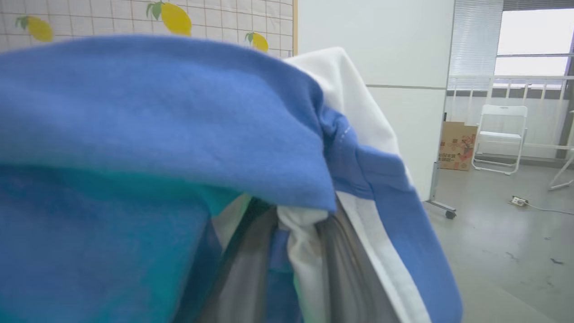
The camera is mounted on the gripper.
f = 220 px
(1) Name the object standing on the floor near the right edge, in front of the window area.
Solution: A white folding chair
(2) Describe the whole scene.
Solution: Blue, white and teal fabric fills much of the foreground, draped around the dark fingers of a gripper. Behind it are a gridded cloth with yellow lemons and a white board on wheels. To the right, a room with a grey floor holds a cardboard box, a white folding chair and a window with blinds.
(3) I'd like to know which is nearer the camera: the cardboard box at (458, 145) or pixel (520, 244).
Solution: Pixel (520, 244).
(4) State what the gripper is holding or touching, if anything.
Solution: The gripper is touching blue and white fabric, which is bunched between and over its fingers.
